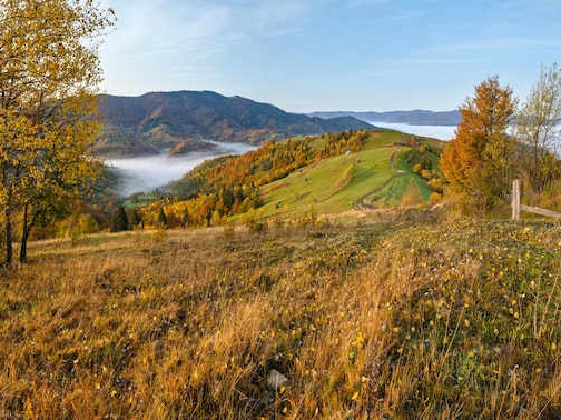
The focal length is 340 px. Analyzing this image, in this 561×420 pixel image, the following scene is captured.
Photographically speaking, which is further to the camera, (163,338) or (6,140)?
(6,140)

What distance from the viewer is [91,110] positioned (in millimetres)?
14311

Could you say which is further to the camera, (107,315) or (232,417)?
(107,315)

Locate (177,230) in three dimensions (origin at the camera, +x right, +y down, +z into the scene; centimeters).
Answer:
(-1290, 259, 4245)

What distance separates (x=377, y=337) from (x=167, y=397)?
8.81 feet

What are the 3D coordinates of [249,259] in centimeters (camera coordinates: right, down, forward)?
(-105, 172, 1172)

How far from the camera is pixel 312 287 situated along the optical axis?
7.60m

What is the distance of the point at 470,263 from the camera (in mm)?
6758

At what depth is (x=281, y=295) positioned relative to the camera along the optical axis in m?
7.33

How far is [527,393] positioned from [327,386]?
2010 millimetres

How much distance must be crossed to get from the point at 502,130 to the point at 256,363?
45.0 metres

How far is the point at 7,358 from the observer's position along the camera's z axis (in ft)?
16.2

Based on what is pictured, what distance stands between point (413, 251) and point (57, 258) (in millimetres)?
20855

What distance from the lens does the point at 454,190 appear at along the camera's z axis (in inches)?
1613

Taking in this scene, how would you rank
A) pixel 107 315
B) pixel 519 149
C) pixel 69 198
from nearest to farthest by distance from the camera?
pixel 107 315, pixel 69 198, pixel 519 149

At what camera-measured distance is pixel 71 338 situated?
5723mm

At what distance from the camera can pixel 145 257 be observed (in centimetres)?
1484

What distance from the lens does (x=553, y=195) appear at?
1825cm

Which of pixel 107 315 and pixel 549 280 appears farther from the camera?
pixel 107 315

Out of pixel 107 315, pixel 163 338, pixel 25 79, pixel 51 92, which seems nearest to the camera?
pixel 163 338

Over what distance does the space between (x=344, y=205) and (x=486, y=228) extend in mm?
40348

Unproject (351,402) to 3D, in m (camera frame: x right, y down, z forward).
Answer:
(0.75, 2.04, 3.58)

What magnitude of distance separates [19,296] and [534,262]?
1154 cm
